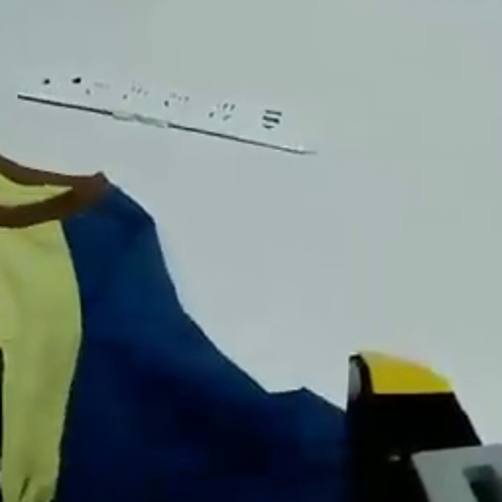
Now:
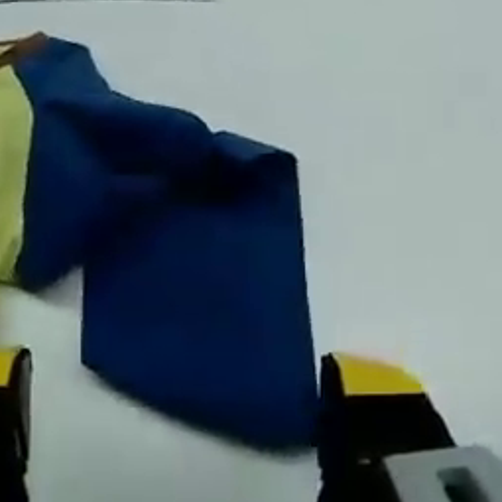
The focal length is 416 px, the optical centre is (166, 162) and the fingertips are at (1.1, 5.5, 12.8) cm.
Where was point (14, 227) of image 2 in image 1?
[50, 465]
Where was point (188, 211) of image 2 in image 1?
[239, 485]
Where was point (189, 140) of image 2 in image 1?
[243, 408]
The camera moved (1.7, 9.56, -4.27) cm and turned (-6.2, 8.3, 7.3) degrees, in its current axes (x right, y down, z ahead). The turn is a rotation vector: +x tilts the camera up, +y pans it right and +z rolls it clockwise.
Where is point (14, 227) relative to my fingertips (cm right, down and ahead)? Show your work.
In image 1: (50, 465)
Lens distortion: too large to triangulate
Depth ≈ 19.7 cm
Right of the camera ≈ -7.6 cm
Down from the camera ≈ 3.2 cm
Offset = (right, down, depth) - fingertips = (-7.6, 3.2, 19.7) - (1.1, 5.5, 12.8) = (-8.7, -2.3, 6.9) cm
If I closed now, would that point be between the fingertips? no
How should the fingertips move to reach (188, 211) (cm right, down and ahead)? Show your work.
In image 1: (239, 485)
Lens distortion: too large to triangulate
Depth ≈ 20.0 cm
Right of the camera = (x - centre x) * depth / focal length = (188 - 166) * 20.0 / 416 = 1.1 cm
Down from the camera = (y - centre y) * depth / focal length = (211 - 162) * 20.0 / 416 = 2.4 cm
Offset = (right, down, depth) - fingertips = (1.1, 2.4, 20.0) - (1.1, 5.5, 12.8) = (0.0, -3.1, 7.2) cm
If I closed now, would that point be between the fingertips? no
